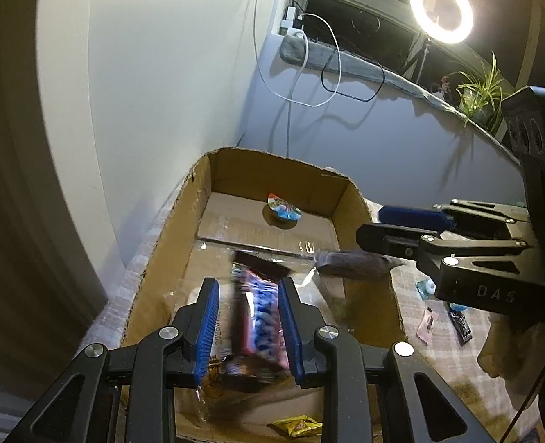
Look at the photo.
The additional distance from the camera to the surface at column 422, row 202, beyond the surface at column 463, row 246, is 28.0 inches.
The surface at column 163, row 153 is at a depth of 9.6 inches.
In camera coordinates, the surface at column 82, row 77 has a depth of 3.3 inches.
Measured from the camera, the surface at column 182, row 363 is 2.6 inches away.
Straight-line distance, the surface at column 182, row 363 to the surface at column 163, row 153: 9.0 inches.
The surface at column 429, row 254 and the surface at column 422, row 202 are 33.4 inches apart.
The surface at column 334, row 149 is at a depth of 29.6 inches.
